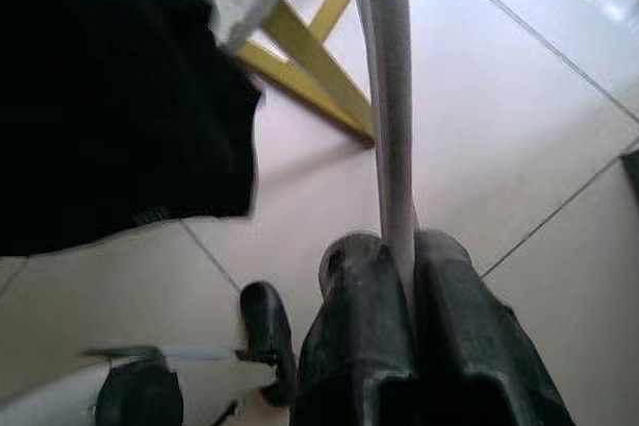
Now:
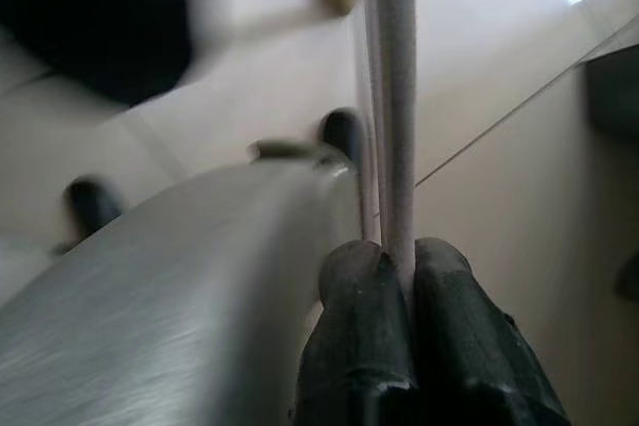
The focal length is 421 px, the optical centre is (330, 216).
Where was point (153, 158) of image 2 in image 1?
[220, 269]
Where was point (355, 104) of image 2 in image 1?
hidden
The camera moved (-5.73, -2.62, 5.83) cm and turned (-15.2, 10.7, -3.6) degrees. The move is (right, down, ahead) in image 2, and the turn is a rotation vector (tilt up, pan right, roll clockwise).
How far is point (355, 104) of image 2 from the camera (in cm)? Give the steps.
In image 1: hidden, so can't triangulate
Depth ≈ 56.0 cm
